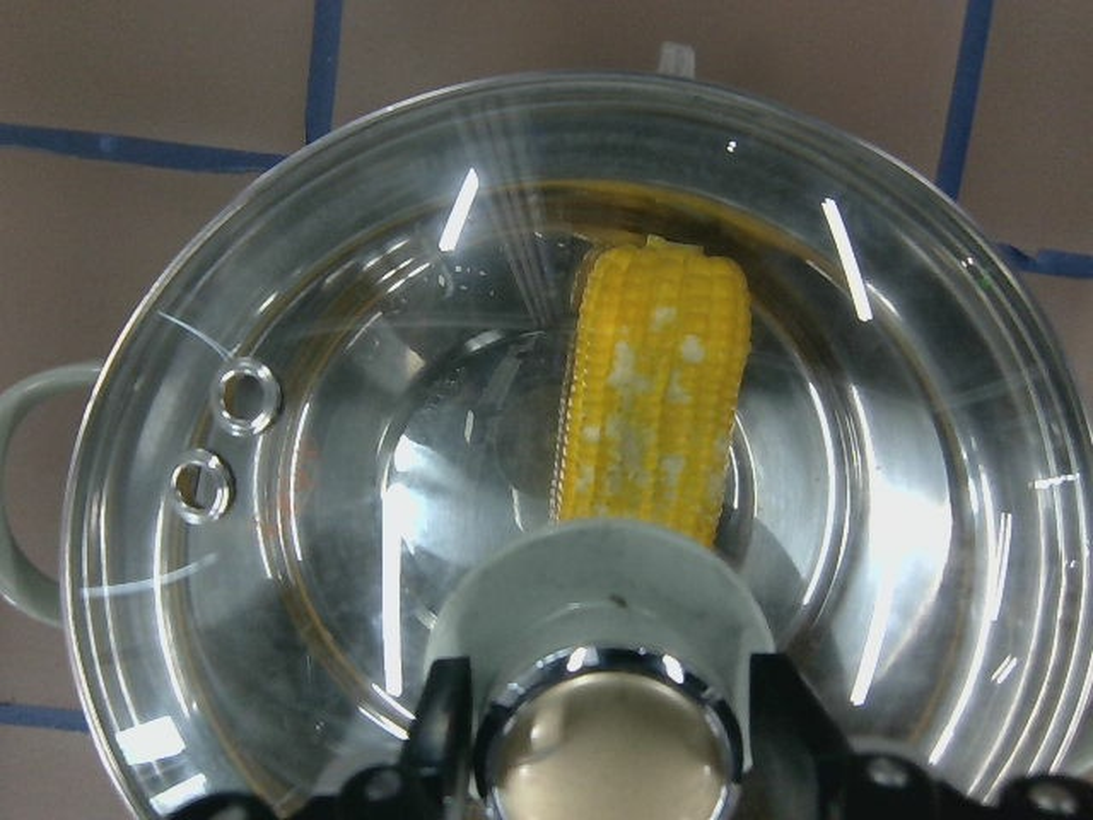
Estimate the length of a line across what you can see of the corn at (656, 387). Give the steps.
Physical size ≈ 4.8 cm
Endpoints: (571, 372), (734, 401)
Size in the image = sqrt((734 - 571)^2 + (401 - 372)^2) = 166 px
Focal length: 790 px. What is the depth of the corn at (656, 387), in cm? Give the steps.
Distance = focal length * physical size / size in the image = 790 * 4.8 / 166 = 22.8 cm
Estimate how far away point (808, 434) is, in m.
0.259
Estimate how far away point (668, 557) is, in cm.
16.2
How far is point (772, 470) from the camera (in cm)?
27.1
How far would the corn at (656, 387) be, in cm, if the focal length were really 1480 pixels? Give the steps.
Distance = focal length * physical size / size in the image = 1480 * 4.8 / 166 = 42.8 cm
